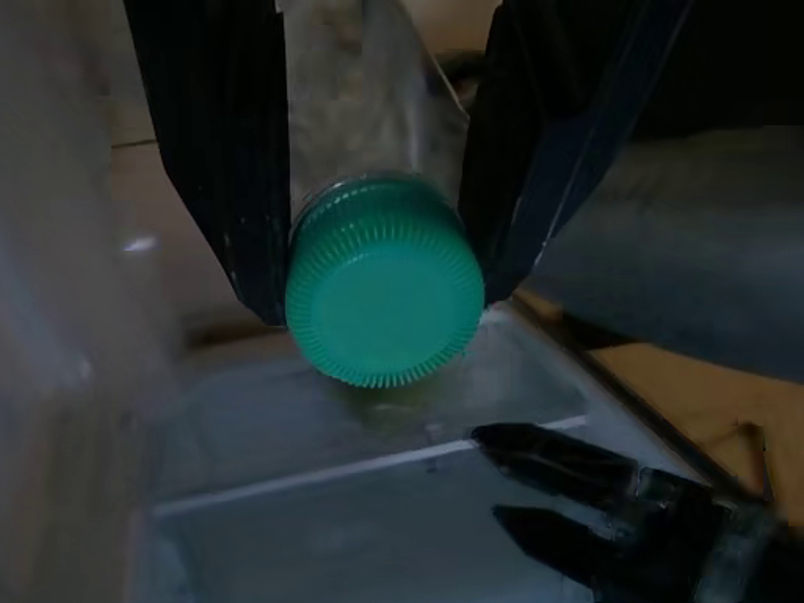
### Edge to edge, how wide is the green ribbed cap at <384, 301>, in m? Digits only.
0.027

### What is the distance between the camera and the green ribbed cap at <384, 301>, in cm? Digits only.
8.8

